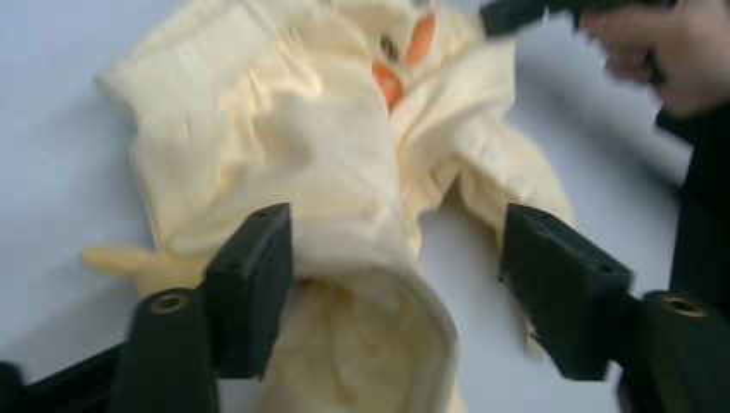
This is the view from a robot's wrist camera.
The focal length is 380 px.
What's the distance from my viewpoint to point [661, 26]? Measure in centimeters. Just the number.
24.4
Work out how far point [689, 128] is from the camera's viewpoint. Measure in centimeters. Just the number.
29.4
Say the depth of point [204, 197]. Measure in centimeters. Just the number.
15.4
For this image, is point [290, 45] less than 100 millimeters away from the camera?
no
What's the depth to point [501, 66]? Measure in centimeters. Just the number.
26.3
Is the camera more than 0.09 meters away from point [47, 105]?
yes
